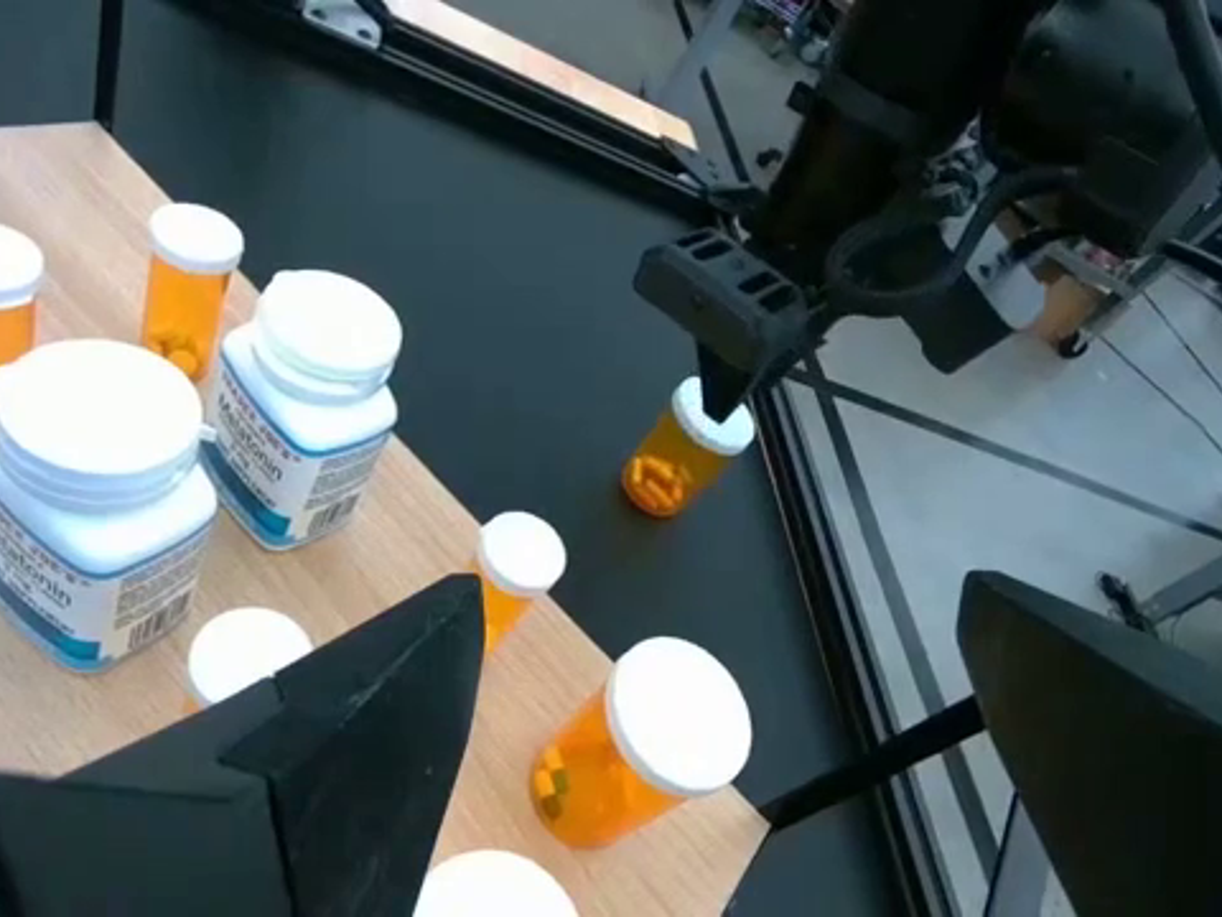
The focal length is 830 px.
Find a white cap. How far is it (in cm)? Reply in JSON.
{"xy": [678, 711], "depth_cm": 23.1}
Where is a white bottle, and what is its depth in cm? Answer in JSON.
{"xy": [299, 406], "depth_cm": 23.3}
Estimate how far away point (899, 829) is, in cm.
37.6
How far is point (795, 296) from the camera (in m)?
0.295
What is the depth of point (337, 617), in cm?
26.9
